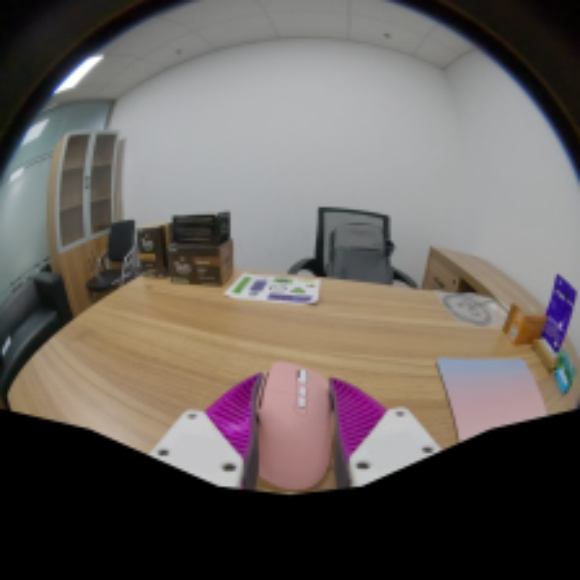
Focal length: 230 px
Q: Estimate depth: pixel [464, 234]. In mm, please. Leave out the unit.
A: 1389
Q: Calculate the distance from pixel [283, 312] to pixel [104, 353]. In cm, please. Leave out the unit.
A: 33.9
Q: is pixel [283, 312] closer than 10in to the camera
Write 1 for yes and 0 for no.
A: 0
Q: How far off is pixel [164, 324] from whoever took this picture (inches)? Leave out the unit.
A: 14.2
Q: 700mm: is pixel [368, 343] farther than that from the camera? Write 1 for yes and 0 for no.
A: 0
